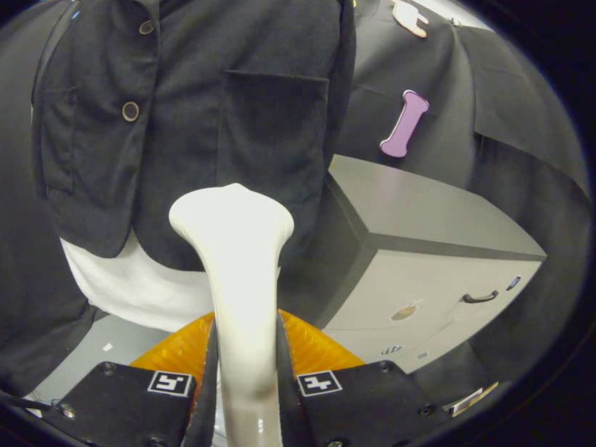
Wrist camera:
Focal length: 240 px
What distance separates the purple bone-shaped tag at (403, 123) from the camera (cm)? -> Close to 68.2 cm.
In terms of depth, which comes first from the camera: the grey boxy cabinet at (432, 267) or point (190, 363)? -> Point (190, 363) sits closer.
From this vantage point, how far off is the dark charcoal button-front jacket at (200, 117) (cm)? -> The depth is 17.4 cm.
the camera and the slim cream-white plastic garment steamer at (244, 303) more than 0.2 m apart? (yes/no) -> no
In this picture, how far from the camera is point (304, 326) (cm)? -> Approximately 12.2 cm.
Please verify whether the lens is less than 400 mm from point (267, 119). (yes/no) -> yes
